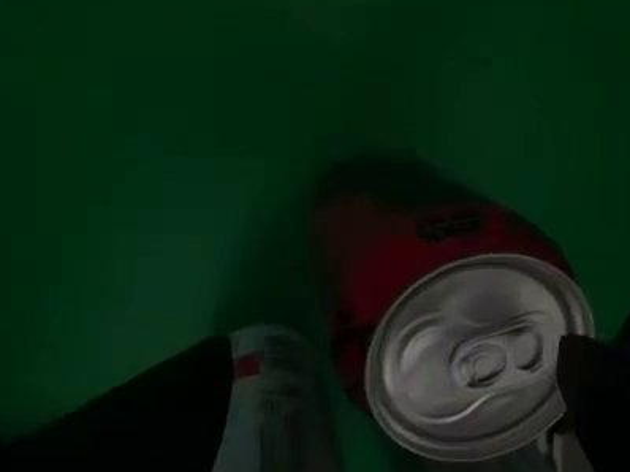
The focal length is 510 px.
Prompt: Check whether the red can located at (481, 357) sits less than 10 millimeters away from the jaw tips. Write 1 for yes and 0 for no.
Response: 0

